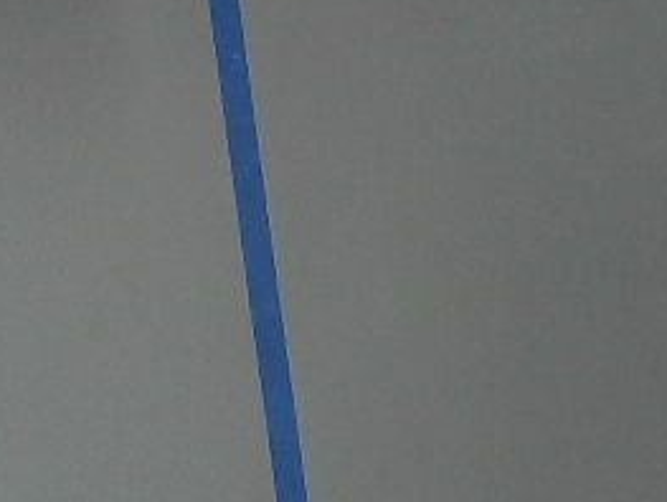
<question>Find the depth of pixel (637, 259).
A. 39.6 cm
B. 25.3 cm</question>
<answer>A</answer>
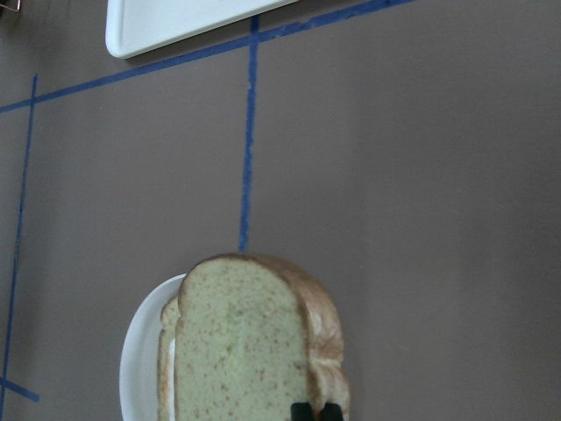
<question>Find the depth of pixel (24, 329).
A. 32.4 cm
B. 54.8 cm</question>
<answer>B</answer>
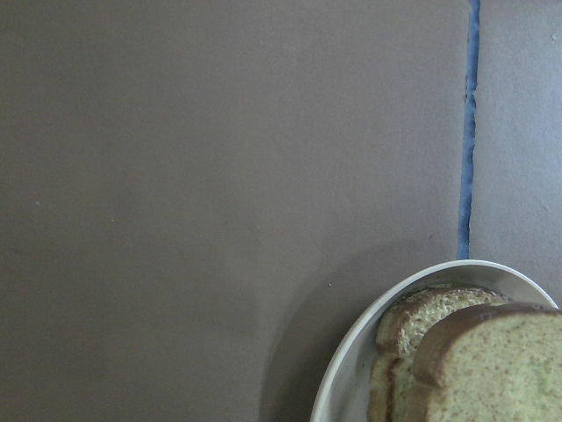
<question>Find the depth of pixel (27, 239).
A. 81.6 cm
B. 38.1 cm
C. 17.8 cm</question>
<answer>C</answer>
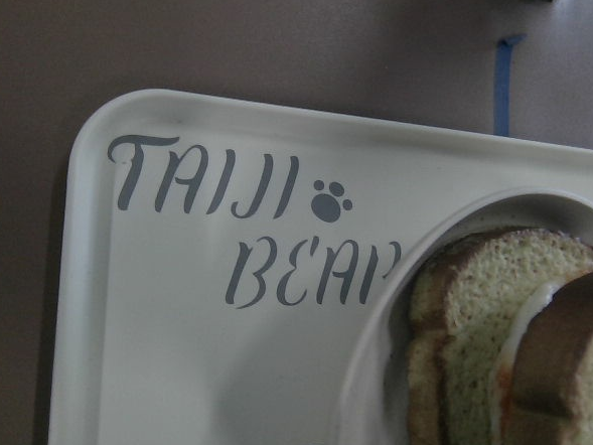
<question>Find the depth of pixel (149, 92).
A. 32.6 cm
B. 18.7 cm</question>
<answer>B</answer>
